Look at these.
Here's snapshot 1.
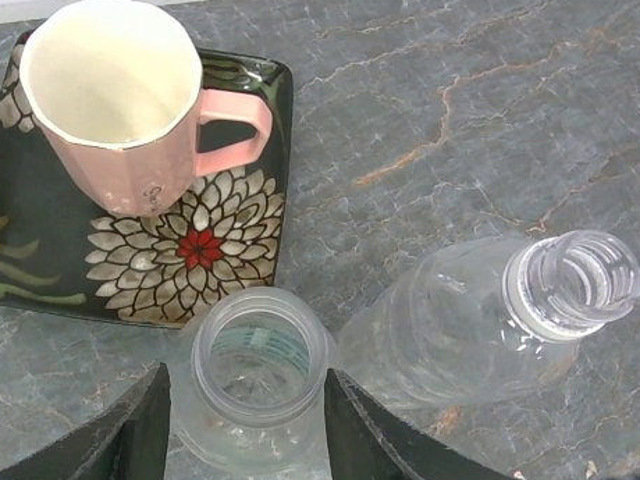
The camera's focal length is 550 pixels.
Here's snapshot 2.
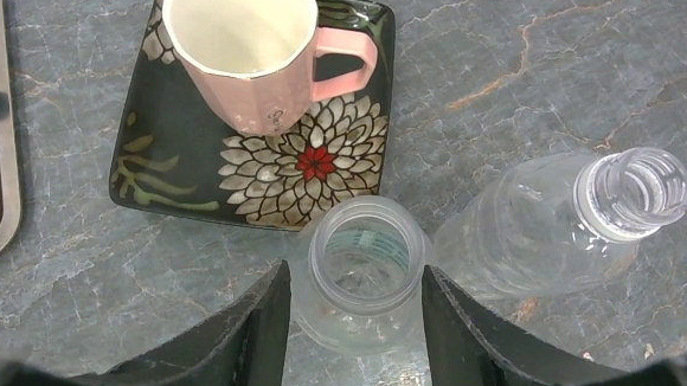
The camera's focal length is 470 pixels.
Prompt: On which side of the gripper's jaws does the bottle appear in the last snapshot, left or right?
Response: Right.

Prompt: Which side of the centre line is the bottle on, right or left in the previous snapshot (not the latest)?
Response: Right.

